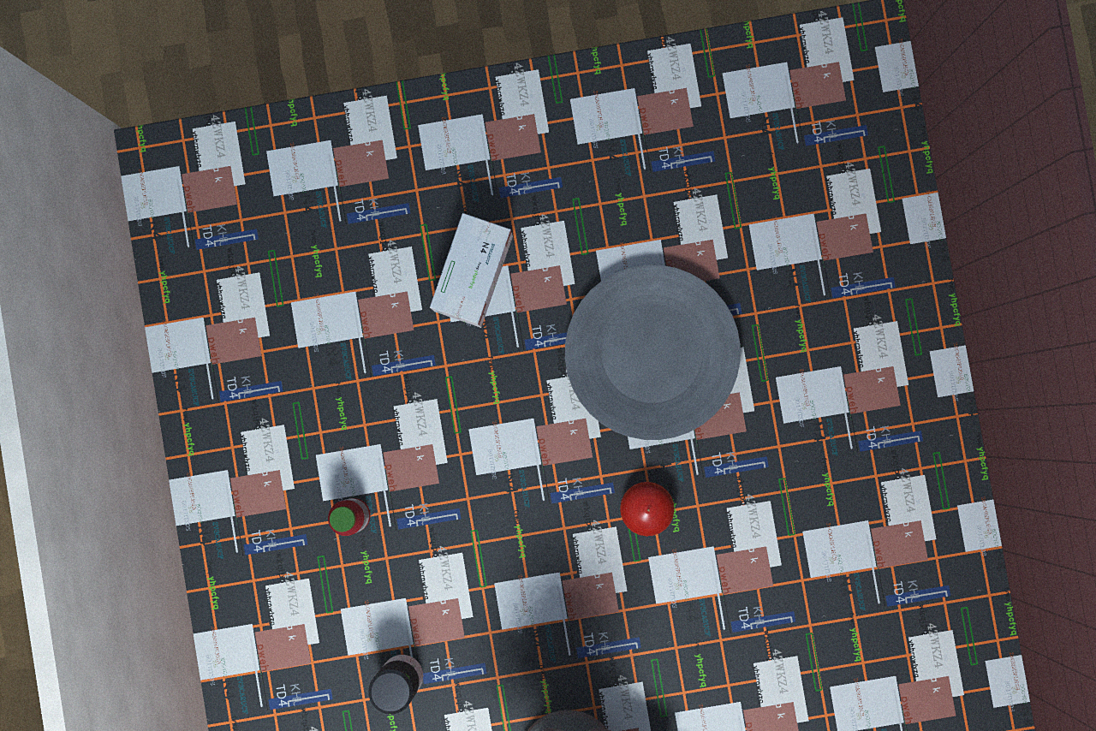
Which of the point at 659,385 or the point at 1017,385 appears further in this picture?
the point at 659,385

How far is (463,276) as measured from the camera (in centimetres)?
198.7

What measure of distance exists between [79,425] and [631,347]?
693 millimetres

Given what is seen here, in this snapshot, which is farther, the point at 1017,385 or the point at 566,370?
the point at 566,370

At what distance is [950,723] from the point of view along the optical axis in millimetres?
2026

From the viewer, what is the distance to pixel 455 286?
6.519 feet

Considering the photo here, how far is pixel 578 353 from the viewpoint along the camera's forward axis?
2.037m

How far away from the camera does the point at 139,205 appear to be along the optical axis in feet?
6.797

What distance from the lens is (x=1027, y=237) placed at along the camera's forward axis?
1.705 m

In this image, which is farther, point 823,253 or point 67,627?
point 823,253

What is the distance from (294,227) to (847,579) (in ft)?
2.730

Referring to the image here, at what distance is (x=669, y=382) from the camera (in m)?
2.046

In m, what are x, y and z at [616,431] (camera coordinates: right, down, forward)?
(0.085, 0.083, 2.025)

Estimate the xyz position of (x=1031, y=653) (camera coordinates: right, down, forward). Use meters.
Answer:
(0.592, 0.353, 1.979)

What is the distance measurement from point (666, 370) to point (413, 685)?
50.2 cm

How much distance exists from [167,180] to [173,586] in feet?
1.699

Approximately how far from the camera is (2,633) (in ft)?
9.126
